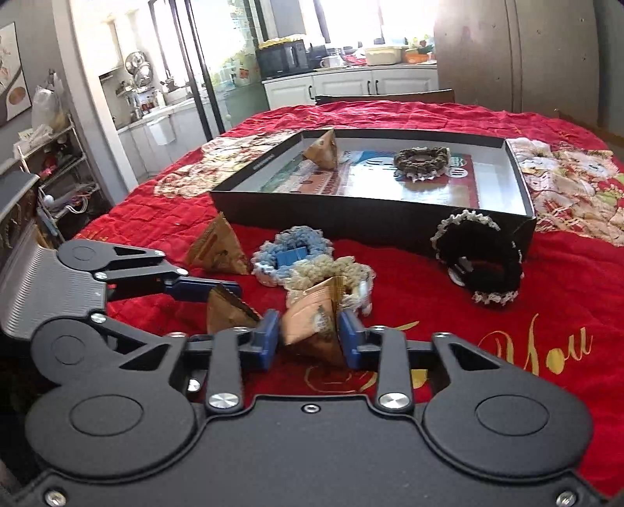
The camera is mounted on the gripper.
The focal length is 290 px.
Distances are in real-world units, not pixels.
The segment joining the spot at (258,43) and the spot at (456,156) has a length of 2.430 m.
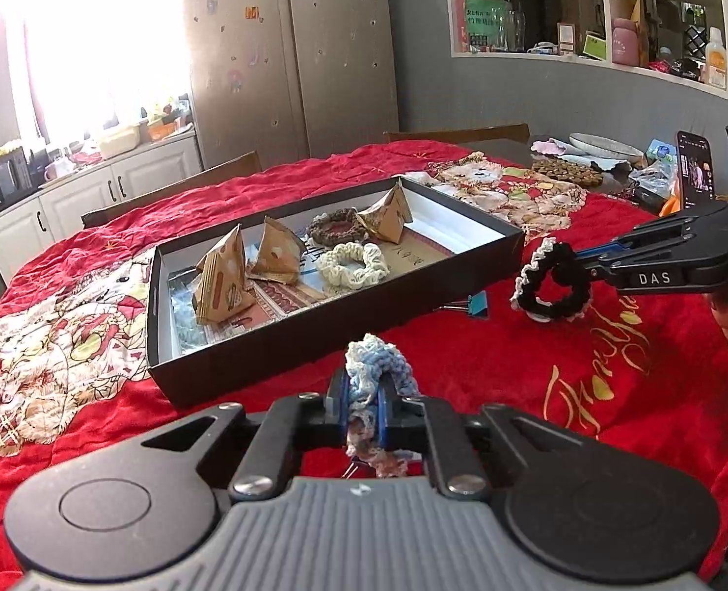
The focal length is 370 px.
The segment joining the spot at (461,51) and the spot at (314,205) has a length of 1.216 m.
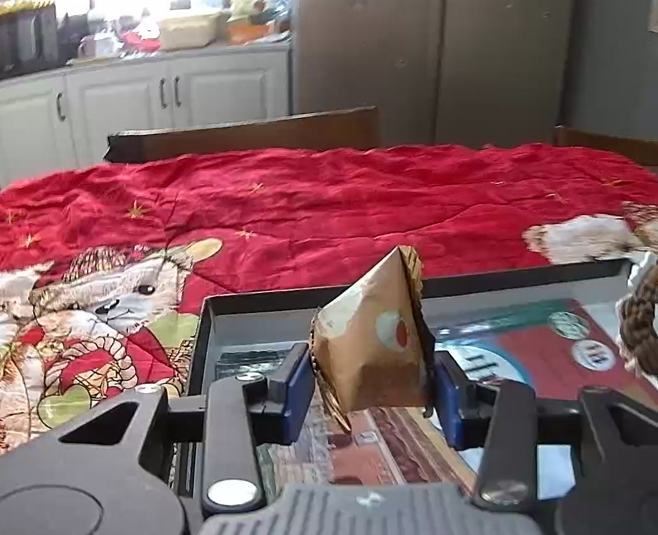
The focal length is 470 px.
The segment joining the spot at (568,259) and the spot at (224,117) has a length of 1.541 m.
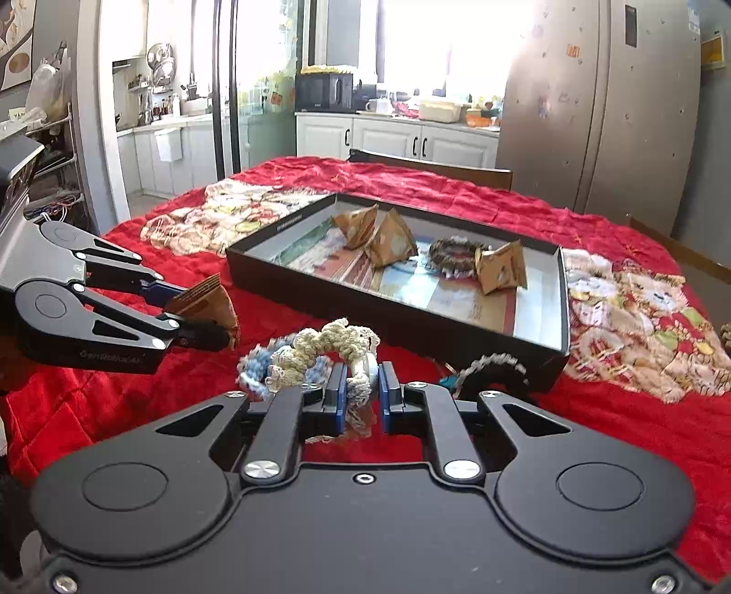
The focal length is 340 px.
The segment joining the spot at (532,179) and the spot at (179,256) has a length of 1.392 m.
